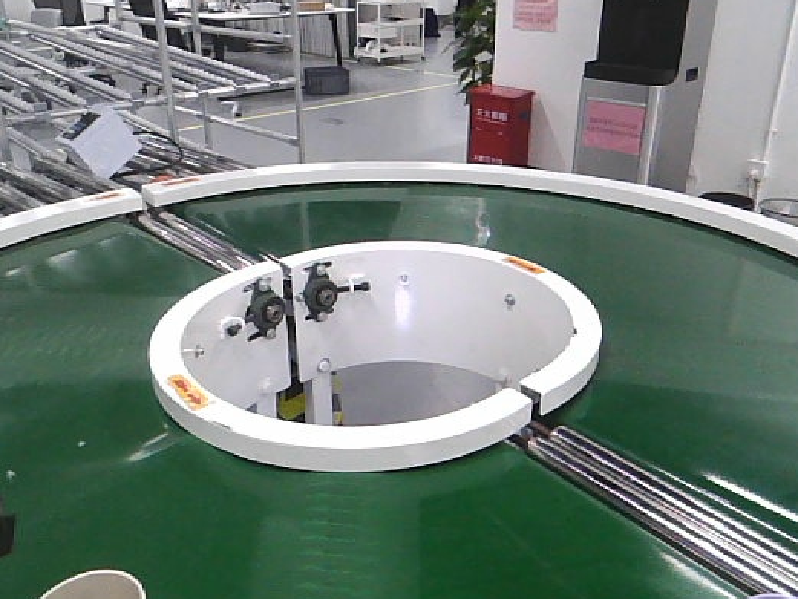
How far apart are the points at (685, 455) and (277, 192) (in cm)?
120.0
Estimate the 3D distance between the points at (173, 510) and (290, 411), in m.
1.177
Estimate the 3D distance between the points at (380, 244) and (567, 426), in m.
0.554
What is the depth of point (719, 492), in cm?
81.0
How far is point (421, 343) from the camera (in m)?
1.407
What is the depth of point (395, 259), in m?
1.340
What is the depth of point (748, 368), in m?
1.051
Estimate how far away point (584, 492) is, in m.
0.812
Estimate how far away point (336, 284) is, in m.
1.325
